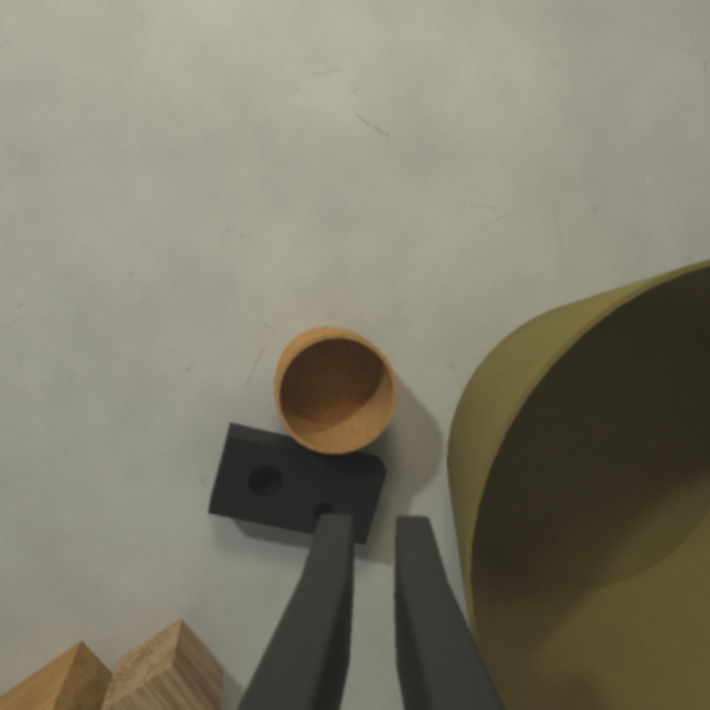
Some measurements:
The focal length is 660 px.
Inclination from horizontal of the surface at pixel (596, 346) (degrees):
0 degrees
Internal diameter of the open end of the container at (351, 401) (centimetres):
5 cm
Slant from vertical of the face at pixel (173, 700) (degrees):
90 degrees
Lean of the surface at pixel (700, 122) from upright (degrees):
90 degrees
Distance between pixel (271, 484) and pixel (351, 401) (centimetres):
5 cm
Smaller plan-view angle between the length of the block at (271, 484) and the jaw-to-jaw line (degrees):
16 degrees
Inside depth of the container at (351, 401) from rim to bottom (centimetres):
3 cm
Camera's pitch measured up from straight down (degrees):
13 degrees
